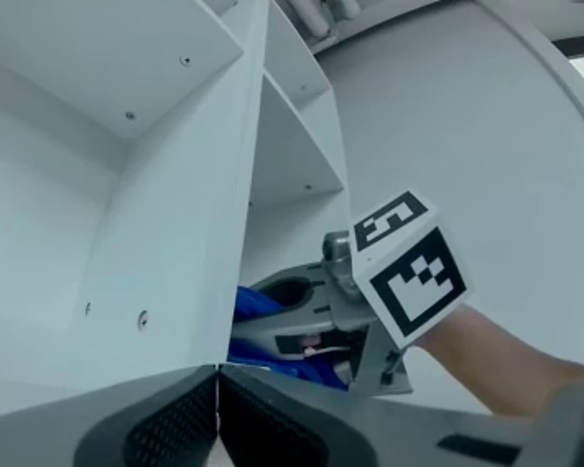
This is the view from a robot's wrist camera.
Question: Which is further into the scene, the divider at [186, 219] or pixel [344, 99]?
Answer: pixel [344, 99]

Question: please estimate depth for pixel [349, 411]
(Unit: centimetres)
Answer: 7.0

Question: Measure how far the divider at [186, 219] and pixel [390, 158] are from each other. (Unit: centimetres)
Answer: 84.0

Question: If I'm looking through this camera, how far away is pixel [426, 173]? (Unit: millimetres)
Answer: 776

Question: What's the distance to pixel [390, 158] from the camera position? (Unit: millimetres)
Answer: 855

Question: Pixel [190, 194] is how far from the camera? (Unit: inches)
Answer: 7.1

